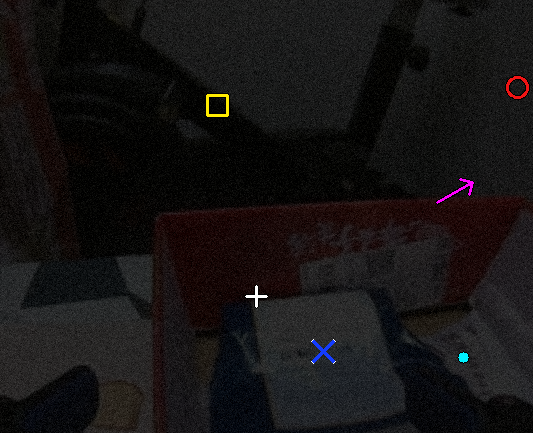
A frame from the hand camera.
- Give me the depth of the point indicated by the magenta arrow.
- about 103.6cm
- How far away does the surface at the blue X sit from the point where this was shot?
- about 31.4cm
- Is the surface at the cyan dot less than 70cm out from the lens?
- yep
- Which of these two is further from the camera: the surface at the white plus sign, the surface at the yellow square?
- the surface at the yellow square
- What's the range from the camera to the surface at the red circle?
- about 82.7cm
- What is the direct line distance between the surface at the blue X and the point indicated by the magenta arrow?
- about 86.4cm
